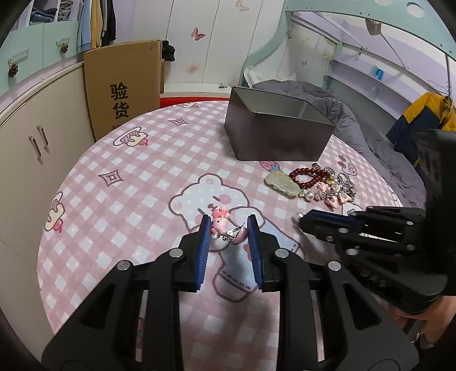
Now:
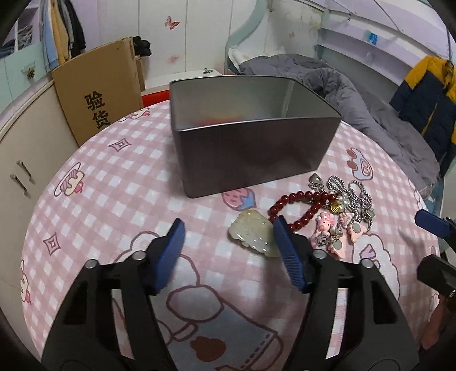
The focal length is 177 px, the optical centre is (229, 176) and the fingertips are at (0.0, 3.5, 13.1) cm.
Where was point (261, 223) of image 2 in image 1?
[285, 177]
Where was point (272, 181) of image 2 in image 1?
[289, 161]
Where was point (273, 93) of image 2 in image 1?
[292, 109]
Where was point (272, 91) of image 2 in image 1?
[291, 107]
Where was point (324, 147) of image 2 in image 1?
[321, 148]
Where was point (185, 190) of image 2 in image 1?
[236, 155]
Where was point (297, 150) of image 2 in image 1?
[304, 147]
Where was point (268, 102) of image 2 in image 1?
[288, 114]
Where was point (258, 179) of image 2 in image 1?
[280, 158]
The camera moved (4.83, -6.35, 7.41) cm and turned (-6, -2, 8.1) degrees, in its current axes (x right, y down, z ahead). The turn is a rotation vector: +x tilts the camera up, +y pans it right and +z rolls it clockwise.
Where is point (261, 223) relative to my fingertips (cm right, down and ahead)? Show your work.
Match in image 1: (285, 177)
Lens distortion: small
With the camera's turn undone = (285, 177) rotated by (6, 2, -8.1) degrees = (291, 150)
Disparity in y = 150 - 223 = -73 px
Pixels from centre = 150 - 176 = -26 px
Depth = (focal length · move down - pixels from centre · move ahead) / disparity = (177 · (-6.35) - (-26) · 7.41) / (-73) = (-1123.95 - (-192.66)) / (-73) = -931.29 / (-73) = 12.8 cm
Right of the camera ≈ 2.4 cm
Down from the camera ≈ 3.5 cm
From the fingertips = (right, down, depth) - fingertips = (2.4, 3.5, 12.8) - (0.0, 3.5, 13.1) = (2.4, 0.0, -0.3) cm
Between the fingers? maybe
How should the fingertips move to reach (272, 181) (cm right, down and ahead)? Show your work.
Match in image 1: (289, 161)
Lens distortion: small
With the camera's turn undone = (289, 161) rotated by (6, 2, -8.1) degrees = (293, 133)
Disparity in y = 133 - 181 = -48 px
Pixels from centre = 133 - 176 = -43 px
Depth = (focal length · move down - pixels from centre · move ahead) / disparity = (177 · (-6.35) - (-43) · 7.41) / (-48) = (-1123.95 - (-318.63)) / (-48) = -805.32 / (-48) = 16.8 cm
Right of the camera = (x - centre x) · depth / focal length = (272 - 229) · 16.8 / 177 = 4.1 cm
Down from the camera = (y - centre y) · depth / focal length = (181 - 176) · 16.8 / 177 = 0.5 cm
From the fingertips = (right, down, depth) - fingertips = (4.1, 0.5, 16.8) - (0.0, 3.5, 13.1) = (4.1, -3.0, 3.7) cm
Between the fingers? no
